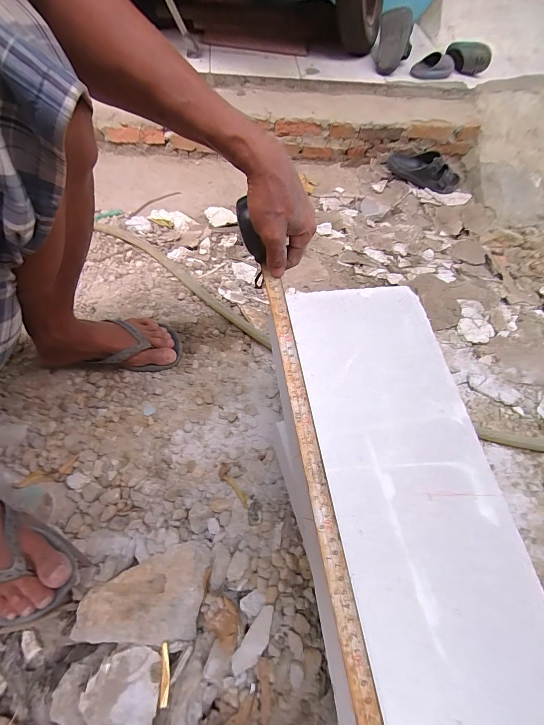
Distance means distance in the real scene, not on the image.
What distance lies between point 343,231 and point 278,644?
0.91m

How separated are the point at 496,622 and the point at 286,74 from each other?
1.39 meters

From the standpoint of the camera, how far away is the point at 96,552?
0.45m

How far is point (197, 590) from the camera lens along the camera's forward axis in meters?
0.41

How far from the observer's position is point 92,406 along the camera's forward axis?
54.8 cm

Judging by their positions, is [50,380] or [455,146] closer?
[50,380]

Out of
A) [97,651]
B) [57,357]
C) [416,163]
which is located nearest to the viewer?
[97,651]

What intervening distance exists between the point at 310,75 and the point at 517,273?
0.91m

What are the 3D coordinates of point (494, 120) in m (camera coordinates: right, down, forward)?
(0.749, -0.813, 1.030)

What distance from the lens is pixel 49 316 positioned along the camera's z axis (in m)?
0.45

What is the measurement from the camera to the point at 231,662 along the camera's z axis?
0.38m

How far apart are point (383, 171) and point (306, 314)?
0.95 m

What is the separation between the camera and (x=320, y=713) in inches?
14.01

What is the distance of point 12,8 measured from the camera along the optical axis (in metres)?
0.20

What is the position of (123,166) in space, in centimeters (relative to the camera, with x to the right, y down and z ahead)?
(-45.3, -59.9, 93.7)

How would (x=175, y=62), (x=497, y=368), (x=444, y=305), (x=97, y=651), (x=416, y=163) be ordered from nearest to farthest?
(x=175, y=62)
(x=97, y=651)
(x=497, y=368)
(x=444, y=305)
(x=416, y=163)

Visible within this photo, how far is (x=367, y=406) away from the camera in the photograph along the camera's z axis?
1.124 feet

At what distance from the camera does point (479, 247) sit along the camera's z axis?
904 millimetres

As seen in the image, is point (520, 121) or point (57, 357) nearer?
point (57, 357)

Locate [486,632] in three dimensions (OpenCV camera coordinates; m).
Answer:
(0.185, 0.234, 0.265)

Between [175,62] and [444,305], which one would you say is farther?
[444,305]

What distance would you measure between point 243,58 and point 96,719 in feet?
5.14

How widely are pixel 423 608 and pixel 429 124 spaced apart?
1288 millimetres
